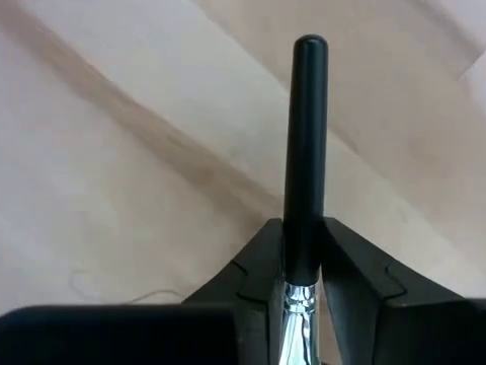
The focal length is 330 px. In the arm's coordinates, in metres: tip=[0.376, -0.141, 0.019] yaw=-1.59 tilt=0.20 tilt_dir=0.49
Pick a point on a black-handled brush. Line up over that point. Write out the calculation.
Black-handled brush: pixel (306, 142)
Spot straight below the gripper: (309, 238)
Gap right in the image ≈ -0.002 m
Gap up in the image ≈ 0.032 m
Image right, in the arm's axes = (cos(yaw), sin(yaw)) = (cos(-1.59), sin(-1.59)) = (-0.019, -1.000)
Image up, in the arm's axes = (-sin(yaw), cos(yaw)) = (1.000, -0.019)
Move = gap right × image right + gap up × image up = -0.002 × (-0.019, -1.000) + 0.032 × (1.000, -0.019) = (0.032, 0.001) m
Goal = tip + move = (0.376, -0.141) + (0.032, 0.001) = (0.408, -0.140) m
Distance to move = √(0.032² + 0.001²) = 0.032 m
Already lined up (within 0.02 m)? 0.032 ≥ 0.02, so no
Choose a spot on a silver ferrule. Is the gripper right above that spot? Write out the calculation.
Silver ferrule: pixel (299, 294)
Spot straight below the gripper: (309, 238)
Gap right in the image ≈ -0.003 m
Gap up in the image ≈ -0.015 m
Image right, in the arm's axes = (cos(yaw), sin(yaw)) = (cos(-1.59), sin(-1.59)) = (-0.019, -1.000)
Image up, in the arm's axes = (-sin(yaw), cos(yaw)) = (1.000, -0.019)
Move = gap right × image right + gap up × image up = -0.003 × (-0.019, -1.000) + (-0.015) × (1.000, -0.019) = (-0.015, 0.003) m
Goal = tip + move = (0.376, -0.141) + (-0.015, 0.003) = (0.361, -0.138) m
Distance to move = √((-0.015)² + 0.003²) = 0.015 m
Lined up (within 0.02 m)? 0.015 < 0.02, so yes
